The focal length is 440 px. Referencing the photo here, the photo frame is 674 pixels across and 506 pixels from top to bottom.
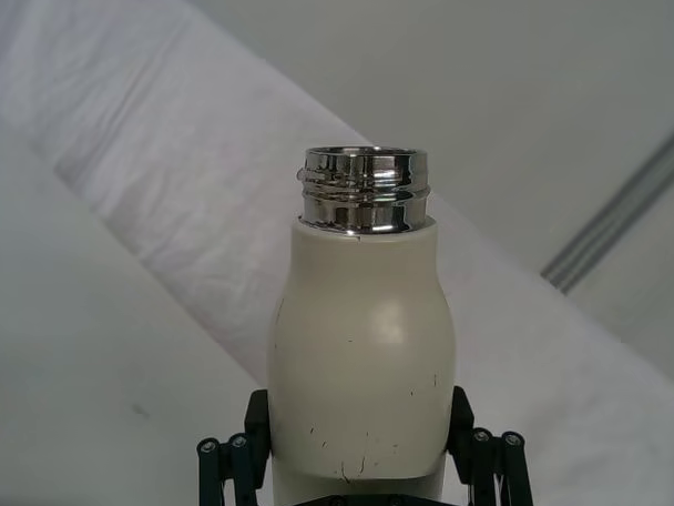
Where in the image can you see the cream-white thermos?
(363, 348)

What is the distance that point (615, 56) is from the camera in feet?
2.215

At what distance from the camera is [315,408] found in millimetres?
137

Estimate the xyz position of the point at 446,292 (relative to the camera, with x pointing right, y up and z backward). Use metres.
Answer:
(0.130, -0.047, -0.517)

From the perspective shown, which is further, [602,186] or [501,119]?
[501,119]

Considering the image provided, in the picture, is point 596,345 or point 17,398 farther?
point 596,345

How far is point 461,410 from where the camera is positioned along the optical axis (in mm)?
157

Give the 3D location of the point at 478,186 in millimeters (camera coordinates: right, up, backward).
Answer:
(241, 112, -744)

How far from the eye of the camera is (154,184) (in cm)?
65.3

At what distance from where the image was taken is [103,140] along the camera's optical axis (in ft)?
2.240

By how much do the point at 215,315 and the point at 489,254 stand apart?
1.245ft

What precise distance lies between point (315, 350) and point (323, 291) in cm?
1.9

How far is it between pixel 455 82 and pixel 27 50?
72.3 centimetres

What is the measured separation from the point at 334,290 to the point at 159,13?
2.262 ft

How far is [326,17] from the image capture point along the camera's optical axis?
0.838 meters

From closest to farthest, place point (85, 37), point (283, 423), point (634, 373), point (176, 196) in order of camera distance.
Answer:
point (283, 423)
point (634, 373)
point (176, 196)
point (85, 37)

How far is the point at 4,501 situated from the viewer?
10.56 inches

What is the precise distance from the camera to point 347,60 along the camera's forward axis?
0.827m
